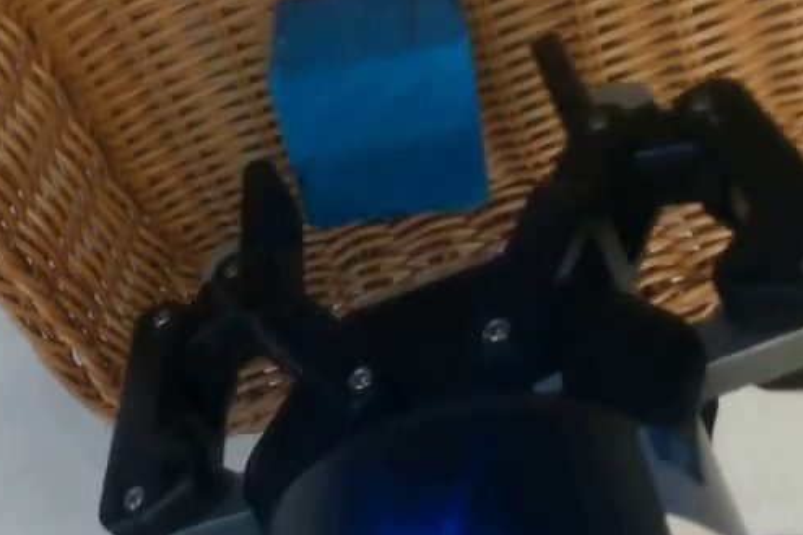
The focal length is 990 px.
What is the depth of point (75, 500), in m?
0.45
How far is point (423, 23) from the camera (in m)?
0.24
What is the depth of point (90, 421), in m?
0.42
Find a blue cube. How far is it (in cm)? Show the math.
Location: (374, 82)
Endpoints: (279, 119), (475, 79)
Apparent size = √((475 - 279)² + (119 - 79)²) = 200 px
Real size ≈ 4.8 cm
Depth = focal length × real size / apparent size = 990 × 4.8 / 200 = 23.8 cm
